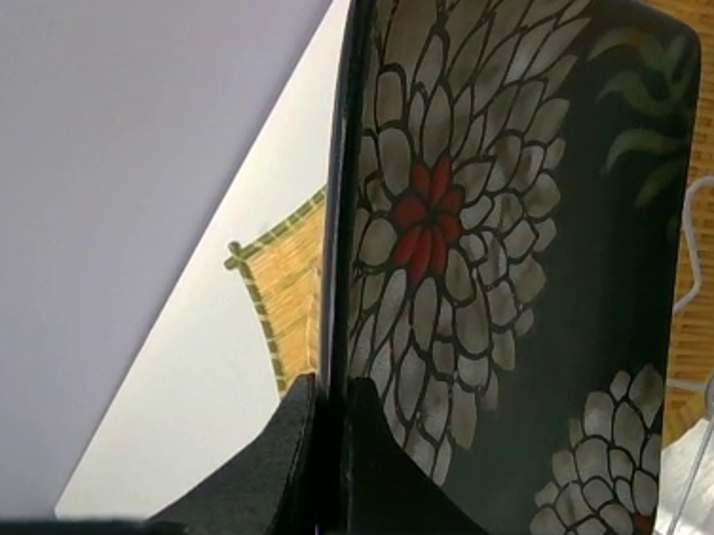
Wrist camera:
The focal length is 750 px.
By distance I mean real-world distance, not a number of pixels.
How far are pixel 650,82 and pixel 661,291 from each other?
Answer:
0.062 m
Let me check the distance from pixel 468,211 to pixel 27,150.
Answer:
0.506 m
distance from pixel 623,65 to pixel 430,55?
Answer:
0.072 m
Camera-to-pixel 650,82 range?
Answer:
0.203 m
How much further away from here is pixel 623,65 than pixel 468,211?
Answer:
0.027 m
